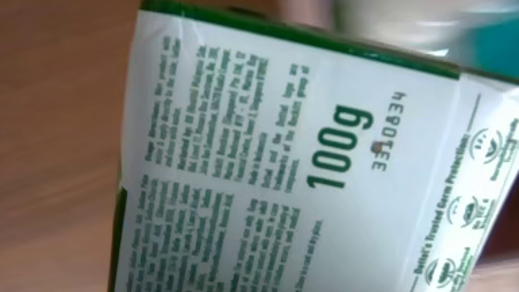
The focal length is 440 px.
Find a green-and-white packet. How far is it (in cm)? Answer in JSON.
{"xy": [326, 150], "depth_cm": 6.1}
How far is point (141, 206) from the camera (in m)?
0.07
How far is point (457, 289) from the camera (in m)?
0.07
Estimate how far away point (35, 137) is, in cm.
29.9
